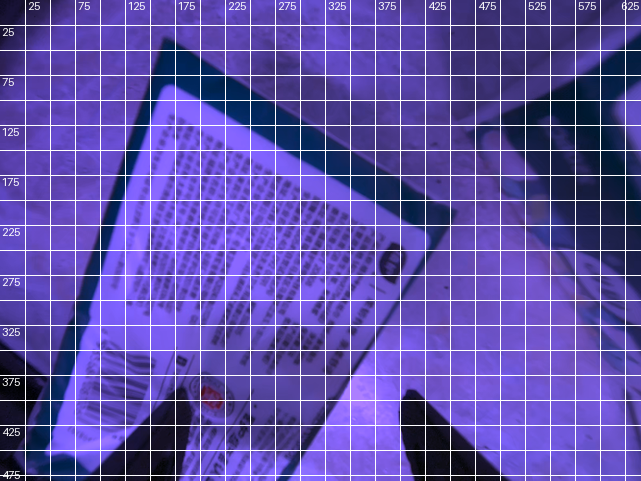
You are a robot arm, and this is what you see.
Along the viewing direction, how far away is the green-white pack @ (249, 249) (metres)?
~0.081 m
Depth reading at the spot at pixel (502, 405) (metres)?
~0.144 m
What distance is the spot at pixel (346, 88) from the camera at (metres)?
~0.120 m
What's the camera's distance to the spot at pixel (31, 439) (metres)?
~0.091 m
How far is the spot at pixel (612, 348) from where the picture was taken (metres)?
~0.127 m
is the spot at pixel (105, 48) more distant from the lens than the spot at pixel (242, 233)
yep
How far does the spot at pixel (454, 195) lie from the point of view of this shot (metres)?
~0.127 m
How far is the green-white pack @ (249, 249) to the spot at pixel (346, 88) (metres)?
~0.082 m
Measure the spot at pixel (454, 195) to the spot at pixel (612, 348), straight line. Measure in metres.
~0.090 m
